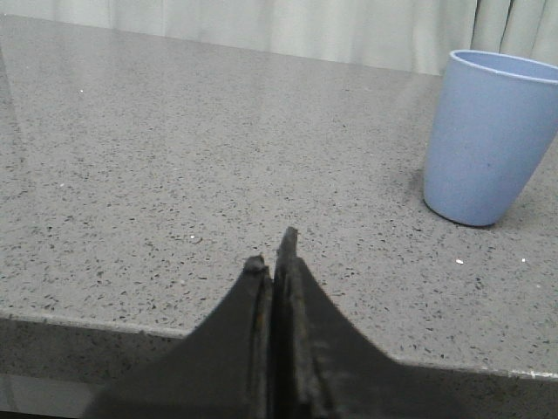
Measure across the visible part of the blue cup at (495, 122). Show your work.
Actual span: about 12.2 cm
Opposite edges: (471, 226), (511, 56)
Apparent span = sqrt((511 - 471)^2 + (226 - 56)^2) = 175 px
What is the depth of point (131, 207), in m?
0.266
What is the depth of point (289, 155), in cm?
36.8
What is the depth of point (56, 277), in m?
0.206
